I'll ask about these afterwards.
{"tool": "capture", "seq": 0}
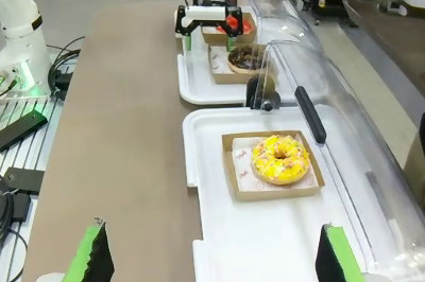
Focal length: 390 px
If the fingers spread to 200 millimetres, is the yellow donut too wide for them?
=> No.
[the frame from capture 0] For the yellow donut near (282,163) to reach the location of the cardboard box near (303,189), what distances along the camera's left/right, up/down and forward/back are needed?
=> 29 millimetres to the right, 38 millimetres down, 23 millimetres back.
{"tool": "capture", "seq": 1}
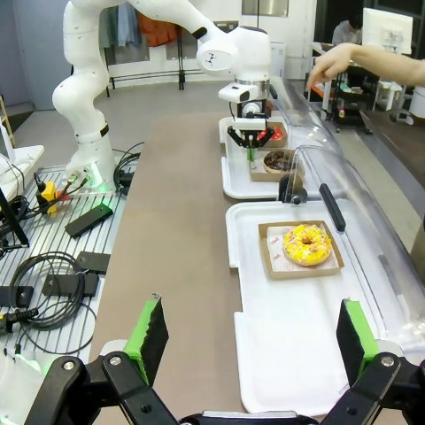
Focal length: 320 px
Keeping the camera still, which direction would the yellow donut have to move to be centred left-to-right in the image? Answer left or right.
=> Left.
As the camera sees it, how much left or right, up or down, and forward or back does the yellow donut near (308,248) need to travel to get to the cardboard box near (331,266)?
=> 44 millimetres to the right, 33 millimetres down, 8 millimetres back.
